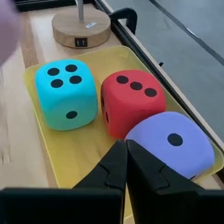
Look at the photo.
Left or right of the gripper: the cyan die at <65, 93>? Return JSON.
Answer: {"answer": "left"}
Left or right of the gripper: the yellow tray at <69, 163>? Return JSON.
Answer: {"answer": "left"}
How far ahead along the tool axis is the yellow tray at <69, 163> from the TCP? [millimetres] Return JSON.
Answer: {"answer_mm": 150}
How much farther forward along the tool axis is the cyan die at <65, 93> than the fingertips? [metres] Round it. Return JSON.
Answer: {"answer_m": 0.16}
